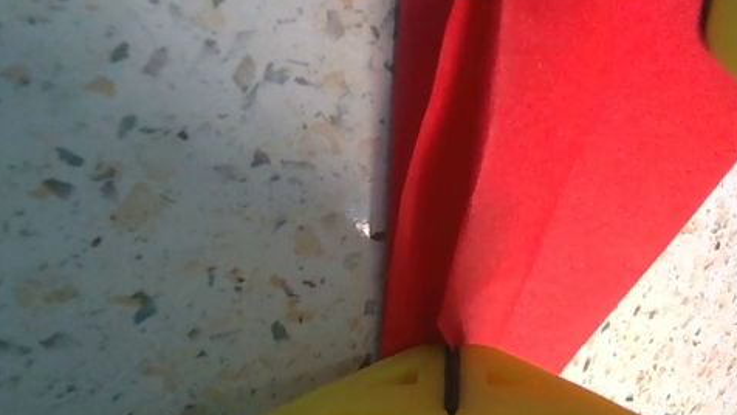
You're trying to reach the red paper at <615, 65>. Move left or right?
right
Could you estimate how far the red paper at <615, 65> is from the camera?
10.2 cm
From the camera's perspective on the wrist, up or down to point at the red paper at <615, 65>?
up
